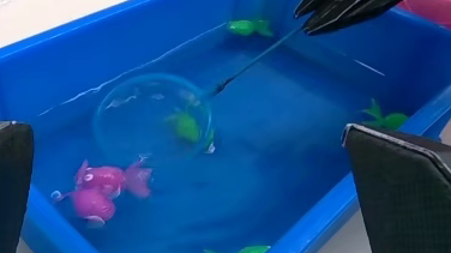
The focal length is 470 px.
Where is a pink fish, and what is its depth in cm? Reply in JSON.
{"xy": [109, 180], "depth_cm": 25.8}
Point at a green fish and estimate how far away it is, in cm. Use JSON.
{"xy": [245, 28], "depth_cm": 38.5}
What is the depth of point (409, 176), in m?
0.07
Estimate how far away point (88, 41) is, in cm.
28.1
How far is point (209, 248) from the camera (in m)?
0.24
